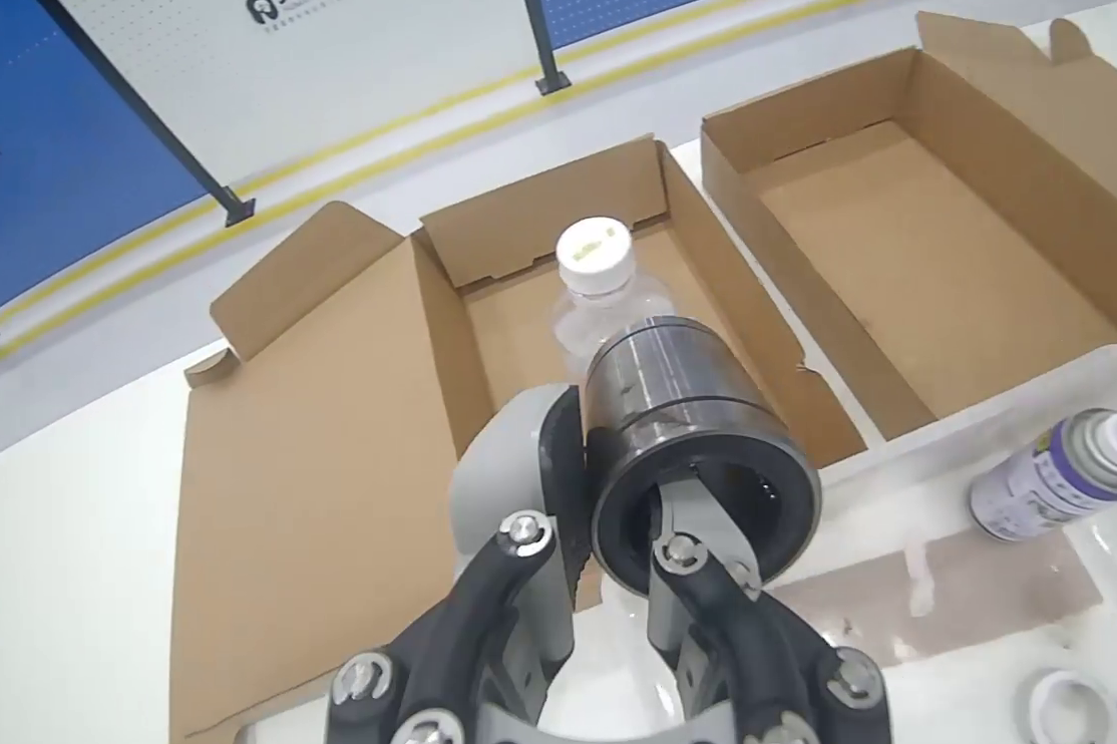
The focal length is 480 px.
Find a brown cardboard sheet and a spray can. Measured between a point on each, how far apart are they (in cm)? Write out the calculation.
Brown cardboard sheet: pixel (370, 355), depth ≈ 35.7 cm
Spray can: pixel (1097, 458), depth ≈ 20.0 cm
Gap in the image plane ≈ 40.1 cm
Depth gap = 35.7 - 20.0 = 15.7 cm
Straight-line distance = √(gap in the image plane² + depth gap²) = √(40.1² + 15.7²) = 43.1 cm
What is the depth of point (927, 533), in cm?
28.9
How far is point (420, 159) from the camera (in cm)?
195.6
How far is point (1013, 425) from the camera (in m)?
0.238
